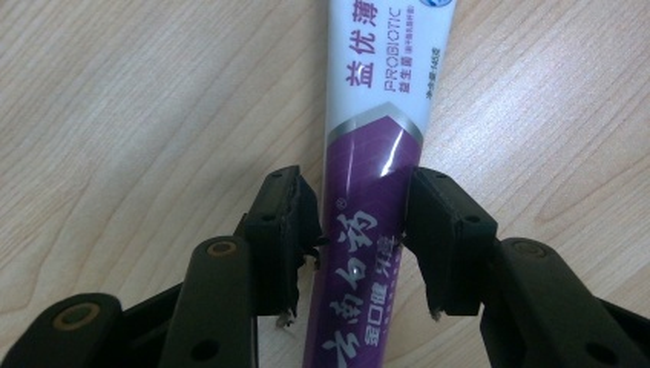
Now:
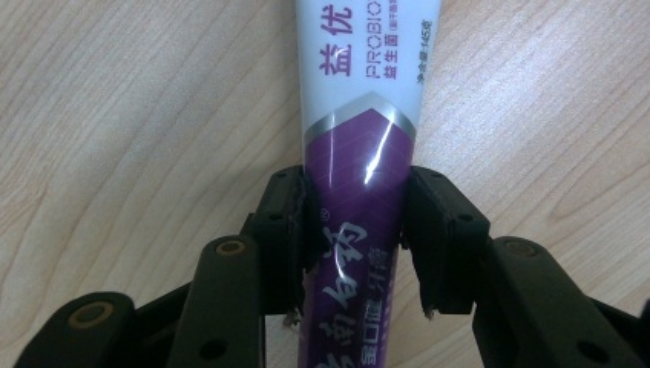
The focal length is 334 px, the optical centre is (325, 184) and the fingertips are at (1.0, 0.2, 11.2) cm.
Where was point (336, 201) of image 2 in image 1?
[353, 192]
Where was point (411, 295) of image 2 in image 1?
[413, 288]
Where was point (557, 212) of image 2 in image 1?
[542, 215]
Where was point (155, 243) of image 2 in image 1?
[182, 233]
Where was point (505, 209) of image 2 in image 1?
[496, 211]
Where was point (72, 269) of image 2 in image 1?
[104, 255]
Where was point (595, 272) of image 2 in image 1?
[579, 271]
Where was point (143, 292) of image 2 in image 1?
[166, 280]
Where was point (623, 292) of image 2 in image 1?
[605, 291]
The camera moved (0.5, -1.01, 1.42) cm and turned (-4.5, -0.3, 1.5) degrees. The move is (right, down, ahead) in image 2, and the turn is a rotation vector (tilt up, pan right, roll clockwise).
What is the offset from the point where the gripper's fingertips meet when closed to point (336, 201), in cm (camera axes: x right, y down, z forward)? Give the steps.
Same point in image 1: (353, 192)
Lens distortion: small
With the camera's turn undone = (353, 192) rotated by (4.5, 0.3, -1.5) degrees = (355, 165)
Disparity in y = 165 - 201 = -36 px
Pixels from centre = 165 - 184 = -19 px
Depth = (focal length * move down - pixels from centre * move ahead) / disparity = (334 * (-1.01) - (-19) * 1.42) / (-36) = (-337.34 - (-26.98)) / (-36) = -310.36 / (-36) = 8.6 cm
Right of the camera = (x - centre x) * depth / focal length = (336 - 325) * 8.6 / 334 = 0.3 cm
Down from the camera = (y - centre y) * depth / focal length = (201 - 184) * 8.6 / 334 = 0.4 cm
From the fingertips = (right, down, depth) - fingertips = (0.3, 0.4, 8.6) - (1.0, 0.2, 11.2) = (-0.7, 0.2, -2.6) cm
Between the fingers? maybe
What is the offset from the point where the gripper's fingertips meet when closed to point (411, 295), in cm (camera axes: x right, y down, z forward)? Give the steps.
Same point in image 1: (413, 288)
Lens distortion: small
With the camera's turn undone = (413, 288) rotated by (4.5, 0.3, -1.5) degrees = (415, 258)
Disparity in y = 258 - 295 = -37 px
Pixels from centre = 258 - 184 = 74 px
Depth = (focal length * move down - pixels from centre * move ahead) / disparity = (334 * (-1.01) - 74 * 1.42) / (-37) = (-337.34 - 105.08) / (-37) = -442.42 / (-37) = 12.0 cm
Right of the camera = (x - centre x) * depth / focal length = (411 - 325) * 12.0 / 334 = 3.1 cm
Down from the camera = (y - centre y) * depth / focal length = (295 - 184) * 12.0 / 334 = 4.0 cm
From the fingertips = (right, down, depth) - fingertips = (3.1, 4.0, 12.0) - (1.0, 0.2, 11.2) = (2.1, 3.8, 0.8) cm
Between the fingers? no
